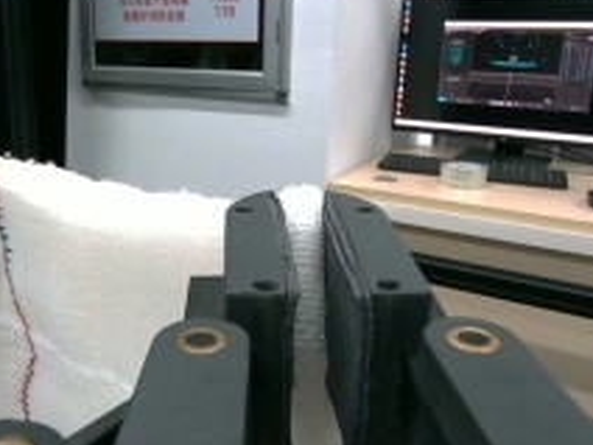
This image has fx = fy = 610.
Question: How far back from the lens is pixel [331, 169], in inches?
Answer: 55.3 in.

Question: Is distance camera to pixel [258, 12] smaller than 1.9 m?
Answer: Yes.

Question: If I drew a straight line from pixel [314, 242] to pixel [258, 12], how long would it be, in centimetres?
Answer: 133.0 cm.

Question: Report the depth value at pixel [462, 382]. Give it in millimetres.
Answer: 65 mm.

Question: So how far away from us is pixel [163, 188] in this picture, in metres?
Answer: 1.592 m.

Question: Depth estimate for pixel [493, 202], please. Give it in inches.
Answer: 51.1 in.

